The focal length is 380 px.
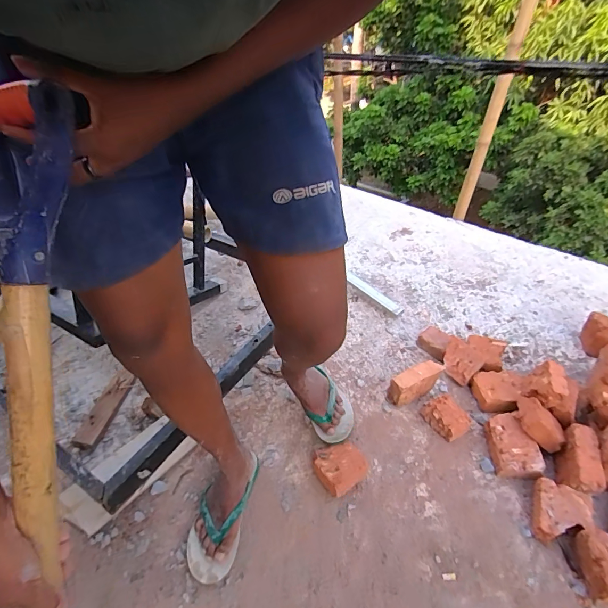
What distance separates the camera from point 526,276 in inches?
61.32

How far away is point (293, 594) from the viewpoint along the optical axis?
2.486 feet

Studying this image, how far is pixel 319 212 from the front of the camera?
461 millimetres

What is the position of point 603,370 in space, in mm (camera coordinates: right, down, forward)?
(740, 165, 944)

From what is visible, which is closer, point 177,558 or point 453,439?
point 177,558

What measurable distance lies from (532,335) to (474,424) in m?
0.456

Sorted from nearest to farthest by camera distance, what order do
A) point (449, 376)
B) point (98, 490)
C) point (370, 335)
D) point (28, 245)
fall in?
1. point (28, 245)
2. point (98, 490)
3. point (449, 376)
4. point (370, 335)

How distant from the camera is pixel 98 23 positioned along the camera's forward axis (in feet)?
0.701

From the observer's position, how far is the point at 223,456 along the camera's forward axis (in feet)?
2.677

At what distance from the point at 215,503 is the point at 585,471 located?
2.649 ft

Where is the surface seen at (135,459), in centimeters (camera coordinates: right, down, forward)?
(-36.3, 33.5, 81.7)

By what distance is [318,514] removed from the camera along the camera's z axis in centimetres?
86.6

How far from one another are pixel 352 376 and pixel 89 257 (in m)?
0.850

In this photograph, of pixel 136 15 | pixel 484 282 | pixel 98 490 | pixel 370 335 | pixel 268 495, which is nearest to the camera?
pixel 136 15

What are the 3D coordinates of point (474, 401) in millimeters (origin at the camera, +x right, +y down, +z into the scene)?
(483, 276, 1082)

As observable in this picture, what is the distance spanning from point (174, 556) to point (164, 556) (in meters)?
0.022

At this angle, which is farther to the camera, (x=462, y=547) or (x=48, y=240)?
(x=462, y=547)

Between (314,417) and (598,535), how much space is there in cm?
61.0

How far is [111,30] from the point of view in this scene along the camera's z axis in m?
0.223

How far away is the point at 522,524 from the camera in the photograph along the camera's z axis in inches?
32.79

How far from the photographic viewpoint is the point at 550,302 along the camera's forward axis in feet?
4.727

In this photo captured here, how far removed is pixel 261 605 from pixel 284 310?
0.627 metres

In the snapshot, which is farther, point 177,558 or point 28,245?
point 177,558
